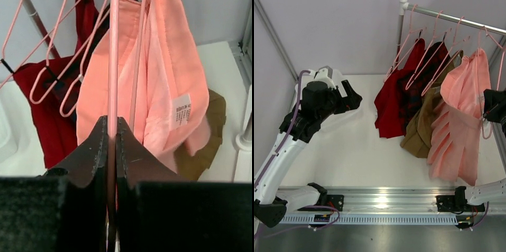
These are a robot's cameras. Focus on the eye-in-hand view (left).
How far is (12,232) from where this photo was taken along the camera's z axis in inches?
1.33

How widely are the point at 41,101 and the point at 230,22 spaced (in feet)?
1.944

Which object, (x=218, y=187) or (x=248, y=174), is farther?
(x=248, y=174)

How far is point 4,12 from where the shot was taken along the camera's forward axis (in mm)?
653

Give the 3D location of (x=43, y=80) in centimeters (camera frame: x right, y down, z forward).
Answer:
(-18.1, -10.1, 53.0)

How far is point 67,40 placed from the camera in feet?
2.493

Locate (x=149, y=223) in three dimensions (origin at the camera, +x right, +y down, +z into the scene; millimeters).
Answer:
(3, 14, 36)

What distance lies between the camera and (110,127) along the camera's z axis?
122mm

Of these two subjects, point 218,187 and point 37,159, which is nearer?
point 218,187

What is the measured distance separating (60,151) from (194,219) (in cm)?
62.1

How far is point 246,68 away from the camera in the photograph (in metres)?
0.783

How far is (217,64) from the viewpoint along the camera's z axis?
858mm

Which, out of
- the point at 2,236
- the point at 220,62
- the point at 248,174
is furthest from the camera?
the point at 220,62

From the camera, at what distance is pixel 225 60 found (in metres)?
0.854

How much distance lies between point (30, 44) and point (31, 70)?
29.0 centimetres

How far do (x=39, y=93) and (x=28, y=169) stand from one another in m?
0.322

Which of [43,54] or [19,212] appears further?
[43,54]

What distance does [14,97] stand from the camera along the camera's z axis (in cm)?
94.3

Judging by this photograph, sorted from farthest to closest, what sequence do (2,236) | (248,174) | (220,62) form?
(220,62) > (248,174) > (2,236)

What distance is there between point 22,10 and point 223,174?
701 millimetres

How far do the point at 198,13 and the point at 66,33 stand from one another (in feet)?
1.277

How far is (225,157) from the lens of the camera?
2.225ft

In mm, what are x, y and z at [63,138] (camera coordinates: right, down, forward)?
(-163, 32, 631)
